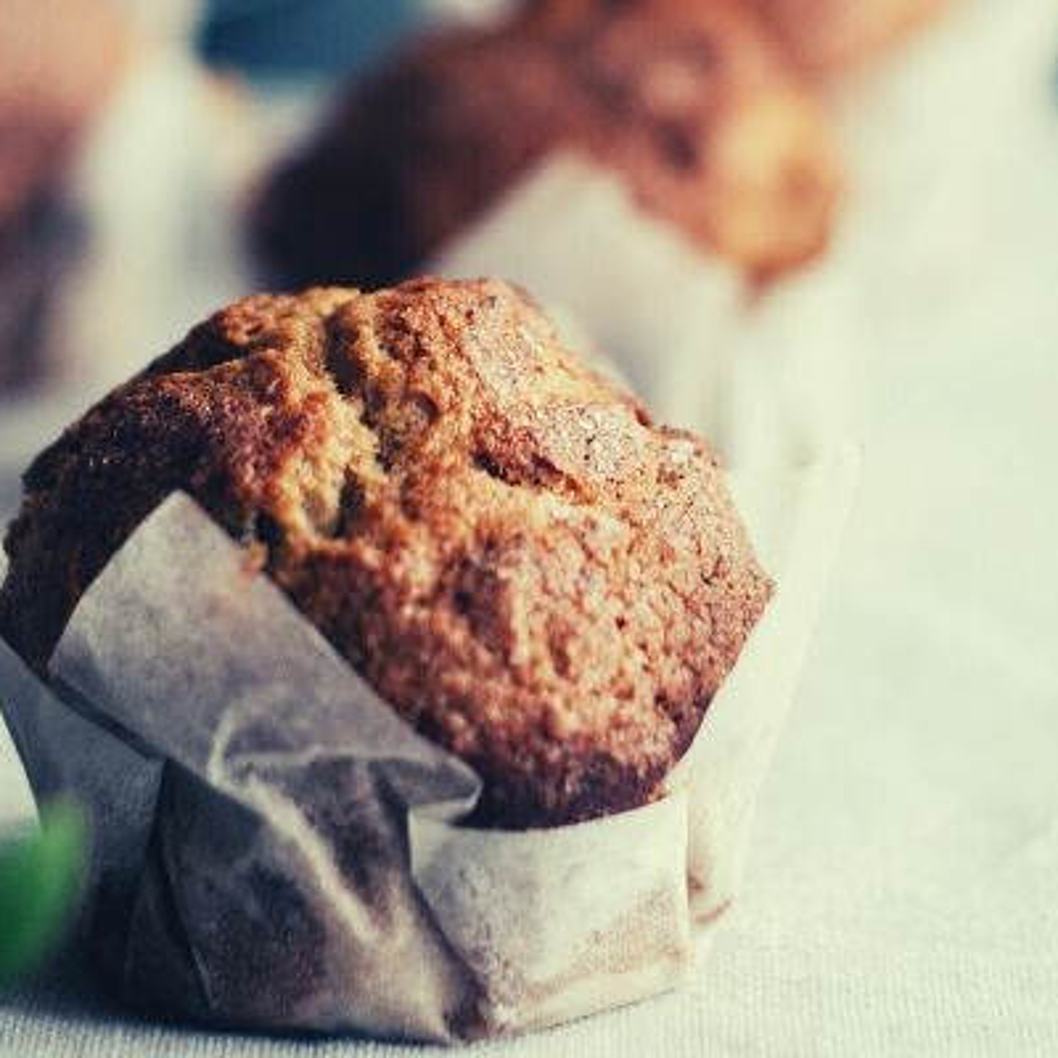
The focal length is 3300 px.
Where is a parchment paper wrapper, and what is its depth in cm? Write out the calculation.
Position in the image: (358, 808)
Edges: (17, 744), (739, 871)
Apparent size = sqrt((739 - 17)^2 + (871 - 744)^2) = 733 px
Physical size ≈ 7.0 cm
Depth = focal length * physical size / apparent size = 3300 * 7.0 / 733 = 31.5 cm
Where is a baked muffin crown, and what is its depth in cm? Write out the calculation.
Position in the image: (432, 530)
Edges: (104, 403), (739, 646)
Apparent size = sqrt((739 - 104)^2 + (646 - 403)^2) = 680 px
Physical size ≈ 6.6 cm
Depth = focal length * physical size / apparent size = 3300 * 6.6 / 680 = 32.0 cm
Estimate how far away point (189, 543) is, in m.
0.309
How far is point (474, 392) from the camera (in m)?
0.328
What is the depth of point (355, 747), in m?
0.307
